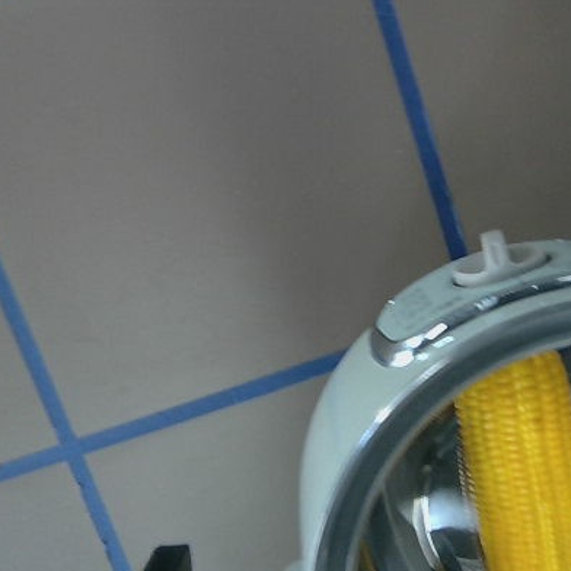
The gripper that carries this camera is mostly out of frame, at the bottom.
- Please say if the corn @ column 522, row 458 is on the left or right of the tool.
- Right, I think.
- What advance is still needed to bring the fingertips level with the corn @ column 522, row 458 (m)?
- Roughly 0.129 metres.
